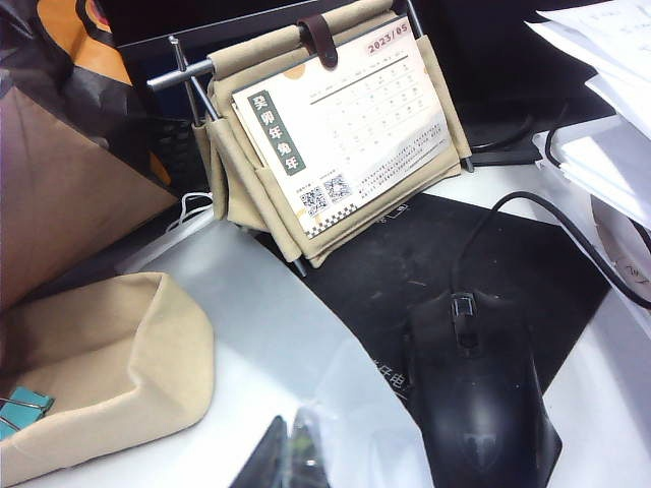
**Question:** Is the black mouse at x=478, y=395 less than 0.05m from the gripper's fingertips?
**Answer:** no

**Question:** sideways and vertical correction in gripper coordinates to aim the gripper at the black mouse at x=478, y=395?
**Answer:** right by 0.070m; down by 0.078m

